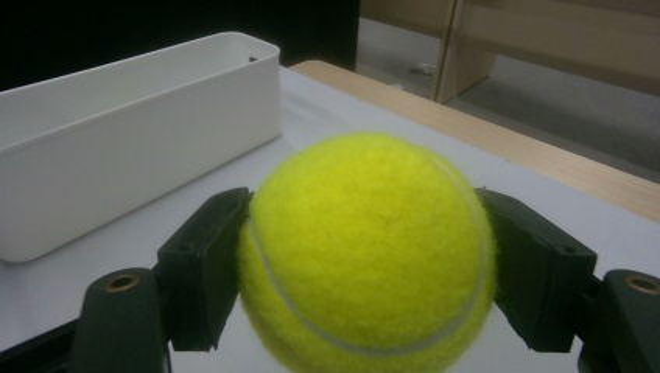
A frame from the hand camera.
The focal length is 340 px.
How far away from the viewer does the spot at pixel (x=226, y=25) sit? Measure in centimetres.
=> 124.5 centimetres.
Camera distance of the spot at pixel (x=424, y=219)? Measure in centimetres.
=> 7.3 centimetres.
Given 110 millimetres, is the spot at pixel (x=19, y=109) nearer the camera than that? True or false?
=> False.
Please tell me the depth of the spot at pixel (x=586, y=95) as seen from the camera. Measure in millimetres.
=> 1867 millimetres.
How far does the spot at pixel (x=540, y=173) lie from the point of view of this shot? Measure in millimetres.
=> 330 millimetres.
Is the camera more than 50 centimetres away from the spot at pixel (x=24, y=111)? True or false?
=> False.
